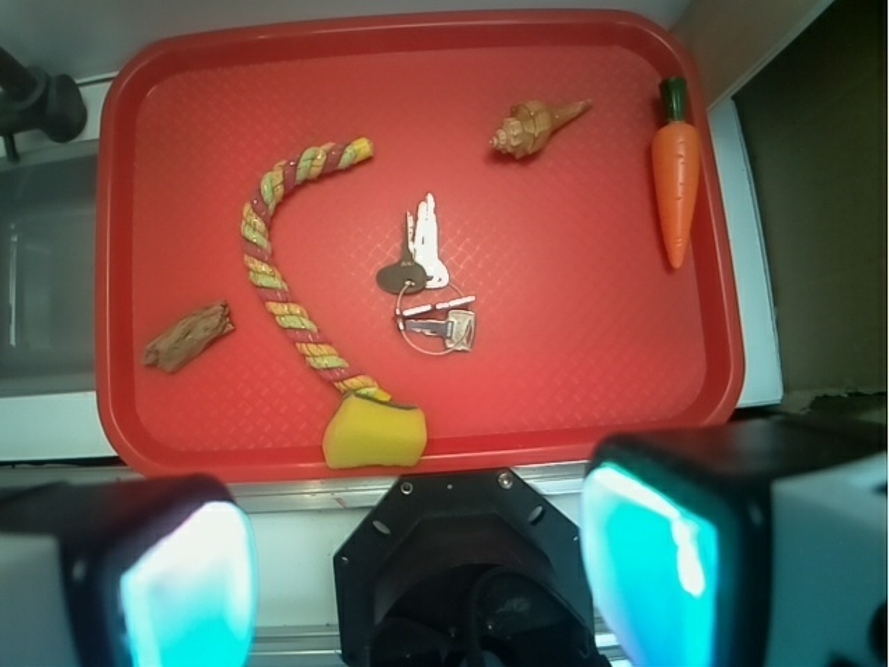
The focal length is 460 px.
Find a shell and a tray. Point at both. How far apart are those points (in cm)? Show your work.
Shell: at (535, 128), depth ≈ 28.0 cm
Tray: at (152, 417), depth ≈ 28.8 cm
Difference in the image plane ≈ 30.4 cm
Depth difference = 28.8 - 28.0 = 0.8 cm
Straight-line distance = √(difference in the image plane² + depth difference²) = √(30.4² + 0.8²) = 30.4 cm
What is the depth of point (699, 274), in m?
0.293
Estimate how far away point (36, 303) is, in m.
0.299
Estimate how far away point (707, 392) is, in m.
0.286
